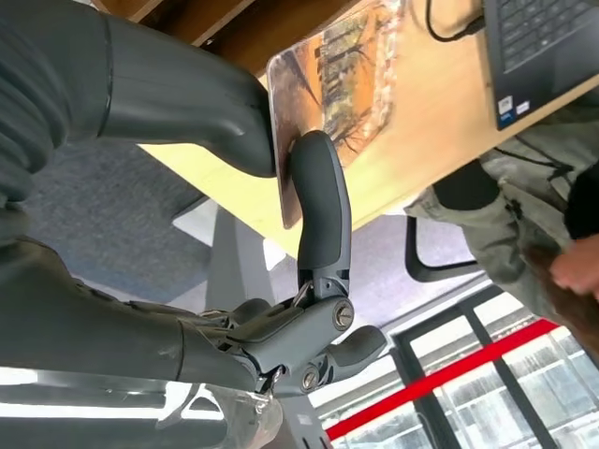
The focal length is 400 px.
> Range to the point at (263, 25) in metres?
roughly 0.246 m
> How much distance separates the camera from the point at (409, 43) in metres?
roughly 0.421 m
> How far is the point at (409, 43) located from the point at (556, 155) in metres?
roughly 0.413 m
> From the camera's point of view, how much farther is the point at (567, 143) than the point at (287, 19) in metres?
roughly 0.425 m
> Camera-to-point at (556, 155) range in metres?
roughly 0.668 m
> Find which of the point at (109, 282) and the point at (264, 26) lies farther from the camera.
the point at (109, 282)
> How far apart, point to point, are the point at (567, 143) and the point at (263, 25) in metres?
roughly 0.630 m
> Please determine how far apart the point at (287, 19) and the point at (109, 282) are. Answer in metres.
roughly 1.965 m
